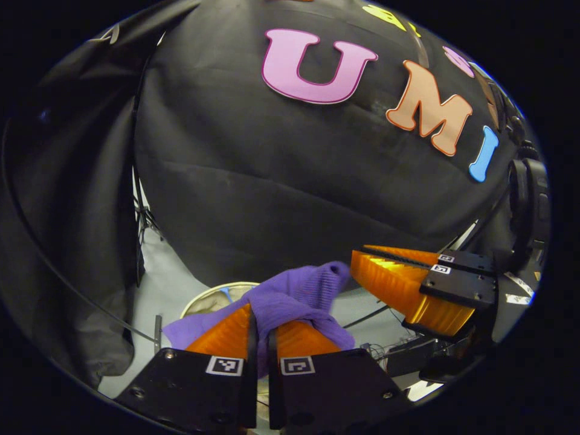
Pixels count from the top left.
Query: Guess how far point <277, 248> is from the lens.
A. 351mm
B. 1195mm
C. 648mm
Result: C.
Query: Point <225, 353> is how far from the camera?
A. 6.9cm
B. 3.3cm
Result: A.
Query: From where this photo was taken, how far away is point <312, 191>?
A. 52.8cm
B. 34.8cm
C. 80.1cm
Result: A.
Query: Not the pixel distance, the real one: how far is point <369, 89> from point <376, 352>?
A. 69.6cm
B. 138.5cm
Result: B.
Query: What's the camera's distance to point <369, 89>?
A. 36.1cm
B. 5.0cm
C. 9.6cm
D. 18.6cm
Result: A.
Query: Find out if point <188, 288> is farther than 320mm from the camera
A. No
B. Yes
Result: B.
